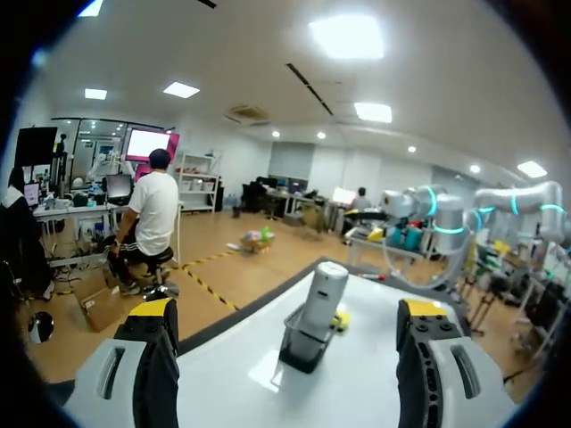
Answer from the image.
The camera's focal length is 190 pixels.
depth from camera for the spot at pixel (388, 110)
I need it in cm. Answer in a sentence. The camera sees the spot at pixel (388, 110) at a depth of 238.9 cm.
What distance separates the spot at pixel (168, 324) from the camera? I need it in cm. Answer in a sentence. The range from the camera to the spot at pixel (168, 324) is 6.8 cm.
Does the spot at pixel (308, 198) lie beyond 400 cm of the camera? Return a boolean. True
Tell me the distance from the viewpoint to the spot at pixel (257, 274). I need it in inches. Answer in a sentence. The camera is separated from the spot at pixel (257, 274) by 84.6 in.
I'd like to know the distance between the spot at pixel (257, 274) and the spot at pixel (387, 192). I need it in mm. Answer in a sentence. The Euclidean distance from the spot at pixel (257, 274) to the spot at pixel (387, 192) measures 1917 mm.
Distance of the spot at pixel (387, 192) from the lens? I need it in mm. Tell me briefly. The spot at pixel (387, 192) sits 504 mm from the camera.
